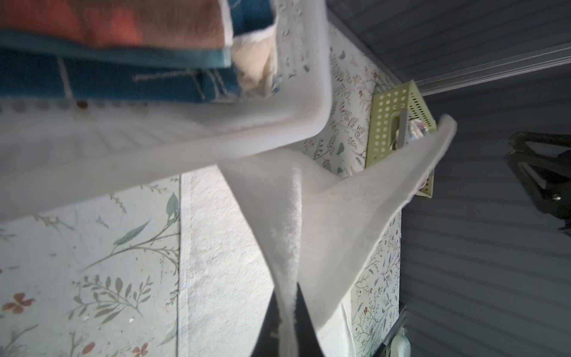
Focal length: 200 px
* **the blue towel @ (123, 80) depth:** 139 millimeters
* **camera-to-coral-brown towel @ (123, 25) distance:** 124 millimeters
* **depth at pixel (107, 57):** 131 millimeters
